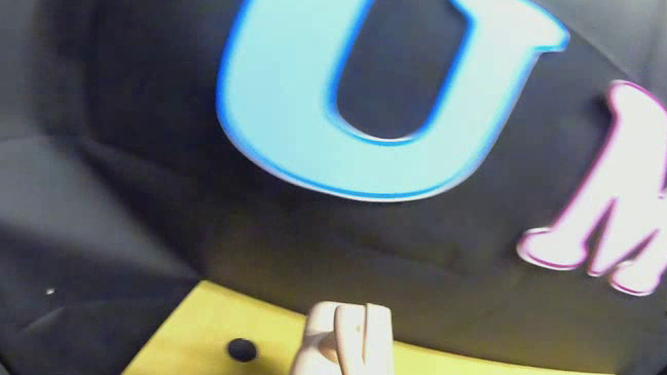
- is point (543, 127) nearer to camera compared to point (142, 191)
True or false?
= true
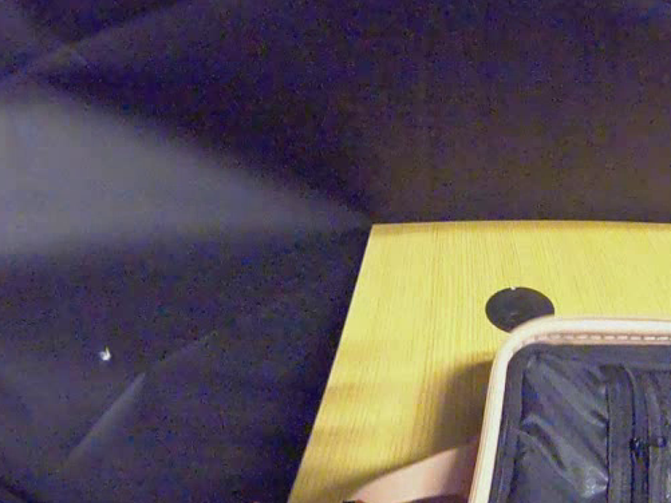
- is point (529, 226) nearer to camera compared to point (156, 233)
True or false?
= false
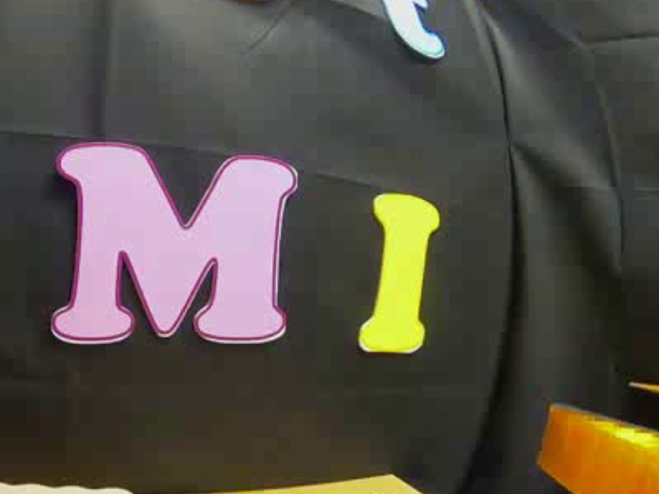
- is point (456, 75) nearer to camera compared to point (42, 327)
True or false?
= false
